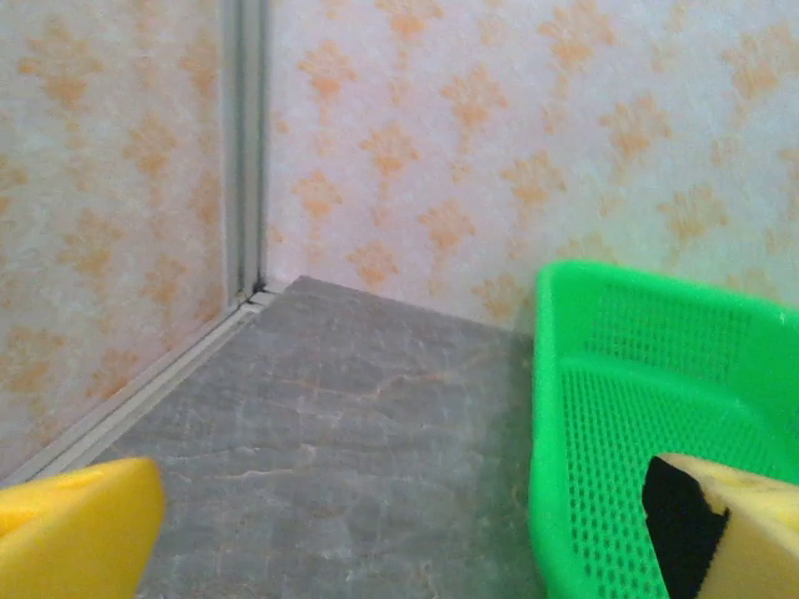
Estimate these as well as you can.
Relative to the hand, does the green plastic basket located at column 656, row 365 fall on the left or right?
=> Right.
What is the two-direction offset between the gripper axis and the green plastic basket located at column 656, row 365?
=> Right: 24.3 cm, down: 18.4 cm.
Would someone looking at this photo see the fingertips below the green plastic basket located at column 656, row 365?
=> Yes.
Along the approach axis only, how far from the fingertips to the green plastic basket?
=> Approx. 32.4 cm.
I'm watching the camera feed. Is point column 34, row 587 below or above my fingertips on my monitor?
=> Below.
